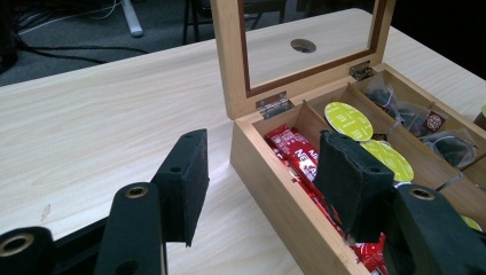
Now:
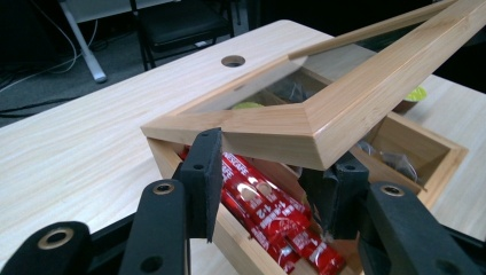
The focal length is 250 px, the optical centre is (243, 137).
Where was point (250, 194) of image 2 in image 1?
hidden
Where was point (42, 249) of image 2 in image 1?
on the gripper
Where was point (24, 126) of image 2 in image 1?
[86, 76]
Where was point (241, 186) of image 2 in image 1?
hidden
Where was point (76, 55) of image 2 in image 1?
[115, 3]
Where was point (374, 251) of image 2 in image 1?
on the gripper
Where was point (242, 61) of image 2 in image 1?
[312, 47]
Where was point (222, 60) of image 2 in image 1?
[291, 42]
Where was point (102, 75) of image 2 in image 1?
[139, 29]
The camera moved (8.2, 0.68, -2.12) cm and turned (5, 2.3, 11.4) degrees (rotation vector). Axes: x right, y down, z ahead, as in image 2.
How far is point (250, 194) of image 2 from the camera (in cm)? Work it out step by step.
Same point in image 1: hidden, so can't triangulate
Depth: about 22.8 cm
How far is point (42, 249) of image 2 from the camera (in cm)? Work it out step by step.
Same point in image 1: it moves with the camera, so can't triangulate
Depth: about 5.1 cm
